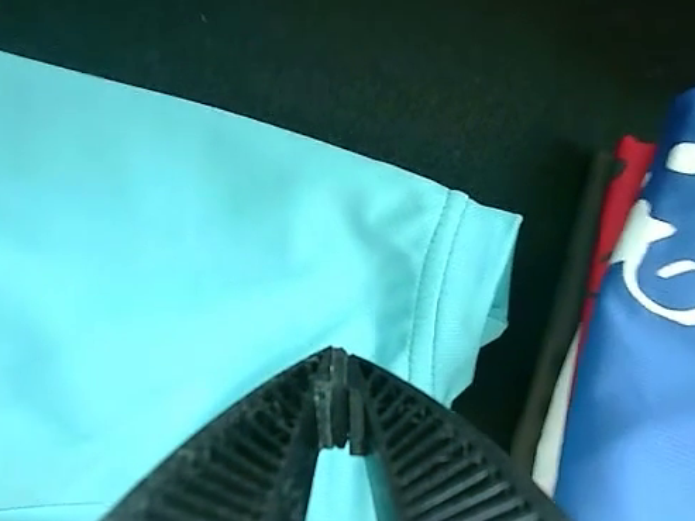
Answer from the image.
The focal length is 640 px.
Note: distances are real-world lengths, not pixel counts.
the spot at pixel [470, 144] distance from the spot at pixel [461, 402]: 10 cm
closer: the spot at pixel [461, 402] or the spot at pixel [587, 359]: the spot at pixel [587, 359]
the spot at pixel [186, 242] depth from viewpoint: 23 cm
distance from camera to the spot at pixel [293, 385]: 12 cm
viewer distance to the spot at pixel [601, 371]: 17 cm
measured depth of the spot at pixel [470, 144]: 24 cm
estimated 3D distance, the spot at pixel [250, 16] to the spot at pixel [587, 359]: 16 cm
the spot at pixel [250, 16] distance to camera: 23 cm
